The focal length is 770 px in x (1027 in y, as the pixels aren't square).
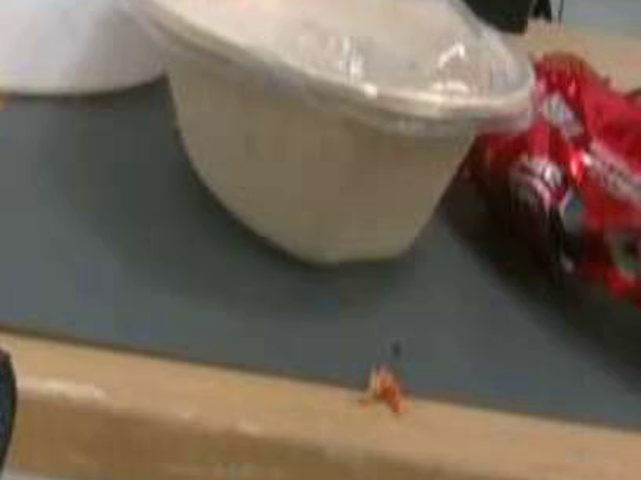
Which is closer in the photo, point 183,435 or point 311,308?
point 183,435

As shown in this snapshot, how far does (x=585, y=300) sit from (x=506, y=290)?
0.103 feet

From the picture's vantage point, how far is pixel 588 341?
28.0 centimetres

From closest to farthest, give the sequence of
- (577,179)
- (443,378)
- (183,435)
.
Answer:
(183,435) → (443,378) → (577,179)

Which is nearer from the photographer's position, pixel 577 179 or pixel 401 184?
pixel 401 184

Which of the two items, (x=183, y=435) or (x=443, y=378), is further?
(x=443, y=378)

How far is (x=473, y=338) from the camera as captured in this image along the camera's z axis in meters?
0.270

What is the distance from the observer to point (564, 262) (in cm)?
30.0

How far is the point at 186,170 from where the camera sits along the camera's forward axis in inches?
13.59

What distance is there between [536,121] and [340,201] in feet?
0.331

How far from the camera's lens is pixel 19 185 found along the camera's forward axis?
0.991ft

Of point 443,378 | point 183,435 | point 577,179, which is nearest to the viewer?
point 183,435

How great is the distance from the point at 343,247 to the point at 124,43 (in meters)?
0.175

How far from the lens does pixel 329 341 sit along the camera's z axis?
0.253 metres

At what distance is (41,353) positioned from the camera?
0.724 feet

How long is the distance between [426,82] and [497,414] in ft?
0.261

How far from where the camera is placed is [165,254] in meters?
0.279

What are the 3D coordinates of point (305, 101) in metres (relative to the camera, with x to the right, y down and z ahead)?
(-0.005, -0.031, 0.229)

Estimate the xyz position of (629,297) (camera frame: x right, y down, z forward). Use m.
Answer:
(0.109, 0.016, 0.280)

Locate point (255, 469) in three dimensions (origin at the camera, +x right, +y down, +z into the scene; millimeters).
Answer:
(-19, 49, 214)

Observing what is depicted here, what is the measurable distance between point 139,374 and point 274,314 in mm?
54

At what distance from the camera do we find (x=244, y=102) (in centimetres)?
25.9

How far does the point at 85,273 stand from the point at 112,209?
0.046 meters
